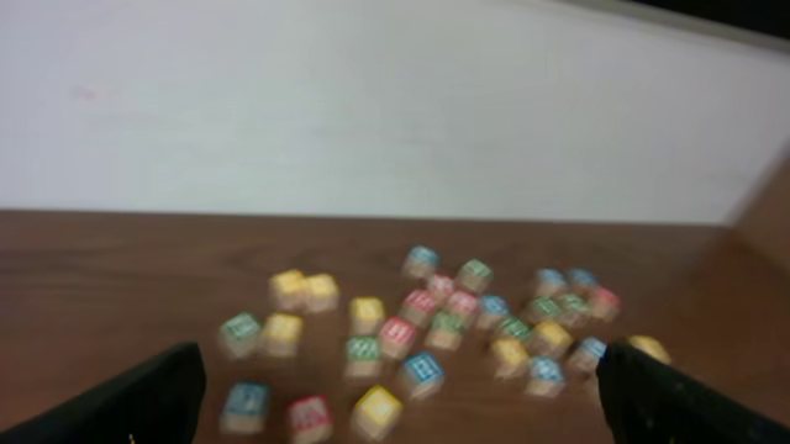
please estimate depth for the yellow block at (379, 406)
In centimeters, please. 38.1 cm
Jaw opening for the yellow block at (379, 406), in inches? 1.4 in
